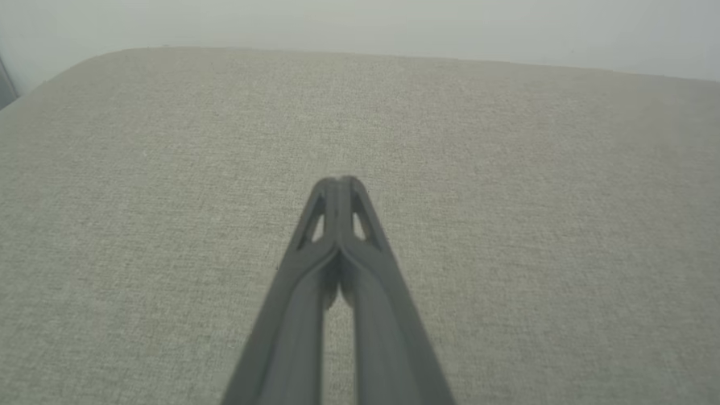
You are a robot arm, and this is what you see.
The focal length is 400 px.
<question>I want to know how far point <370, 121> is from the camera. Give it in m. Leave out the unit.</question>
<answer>0.332</answer>
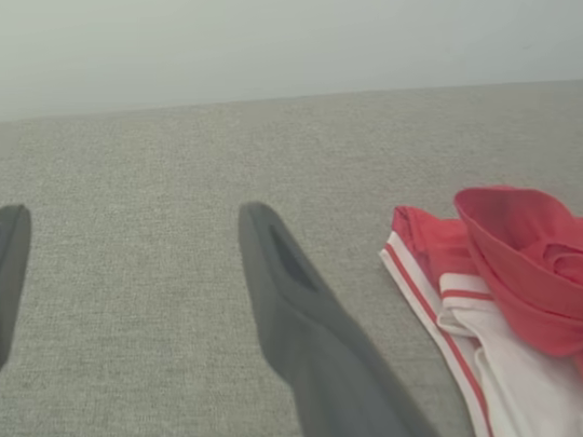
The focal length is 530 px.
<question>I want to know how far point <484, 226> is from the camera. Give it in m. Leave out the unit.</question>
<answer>0.237</answer>
